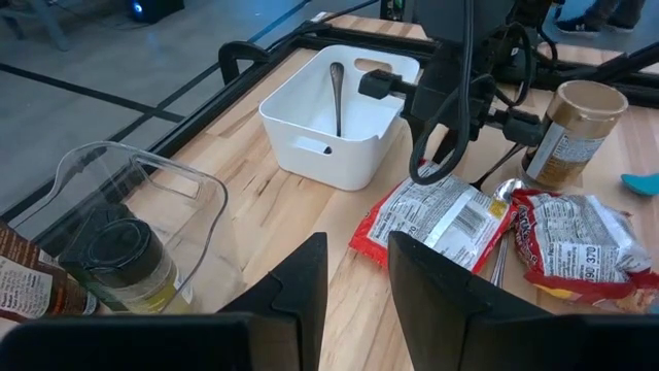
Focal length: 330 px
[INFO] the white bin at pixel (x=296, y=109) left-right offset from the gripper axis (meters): left 0.059
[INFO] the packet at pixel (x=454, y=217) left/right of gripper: right
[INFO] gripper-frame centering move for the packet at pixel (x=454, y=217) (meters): right 0.100; down 0.071
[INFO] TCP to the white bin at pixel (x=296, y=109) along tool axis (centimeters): 35.6
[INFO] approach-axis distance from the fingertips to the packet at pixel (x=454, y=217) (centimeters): 17.6
